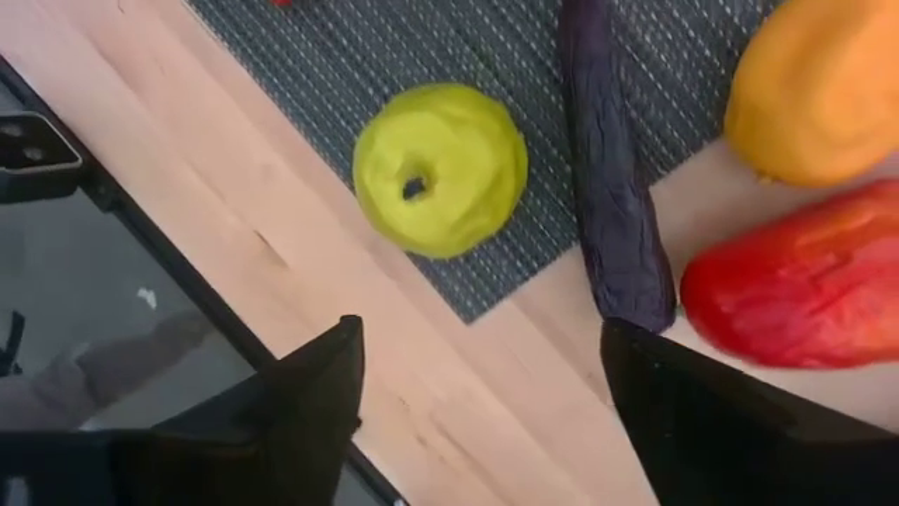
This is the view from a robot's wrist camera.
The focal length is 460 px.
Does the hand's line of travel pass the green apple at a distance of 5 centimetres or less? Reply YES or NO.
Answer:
YES
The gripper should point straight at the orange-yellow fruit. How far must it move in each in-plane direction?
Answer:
Needs 10.8 centimetres to the right and 5.6 centimetres up to point at the orange-yellow fruit.
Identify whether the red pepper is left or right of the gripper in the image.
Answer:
Going by the photo, right.
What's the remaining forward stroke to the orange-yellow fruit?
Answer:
Close to 5.4 centimetres.
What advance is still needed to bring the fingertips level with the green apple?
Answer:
About 7.0 centimetres, forward only.
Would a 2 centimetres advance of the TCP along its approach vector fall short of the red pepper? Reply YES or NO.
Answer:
YES
